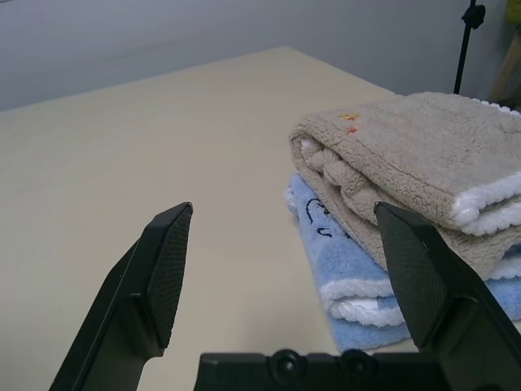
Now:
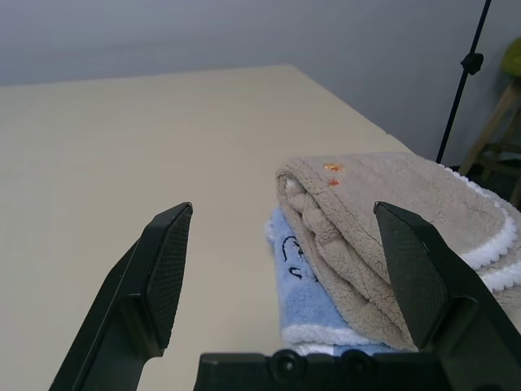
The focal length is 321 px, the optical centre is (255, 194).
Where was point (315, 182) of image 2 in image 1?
[332, 132]
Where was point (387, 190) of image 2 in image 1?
[411, 128]
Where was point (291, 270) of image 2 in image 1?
[319, 230]
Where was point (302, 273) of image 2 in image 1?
[331, 232]
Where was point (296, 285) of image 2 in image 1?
[327, 243]
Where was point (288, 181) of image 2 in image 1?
[303, 142]
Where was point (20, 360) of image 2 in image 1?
[54, 357]
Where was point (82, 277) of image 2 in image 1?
[105, 271]
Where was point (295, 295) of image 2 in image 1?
[327, 252]
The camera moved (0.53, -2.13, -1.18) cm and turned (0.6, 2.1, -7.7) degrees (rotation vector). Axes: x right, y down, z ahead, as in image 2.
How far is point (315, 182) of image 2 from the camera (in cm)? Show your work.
In image 1: (332, 132)
Lens distortion: small
With the camera's turn undone = (332, 132) rotated by (-0.6, -2.1, 7.7) degrees = (327, 146)
Disparity in y = 146 - 182 = -36 px
Pixels from centre = 146 - 194 = -48 px
Depth = (focal length * move down - pixels from centre * move ahead) / disparity = (321 * (-2.13) - (-48) * (-1.18)) / (-36) = (-683.73 - 56.64) / (-36) = -740.37 / (-36) = 20.6 cm
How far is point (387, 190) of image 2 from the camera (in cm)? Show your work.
In image 1: (411, 128)
Lens distortion: small
With the camera's turn undone = (411, 128) rotated by (-0.6, -2.1, 7.7) degrees = (403, 153)
Disparity in y = 153 - 190 = -37 px
Pixels from centre = 153 - 194 = -41 px
Depth = (focal length * move down - pixels from centre * move ahead) / disparity = (321 * (-2.13) - (-41) * (-1.18)) / (-37) = (-683.73 - 48.38) / (-37) = -732.11 / (-37) = 19.8 cm
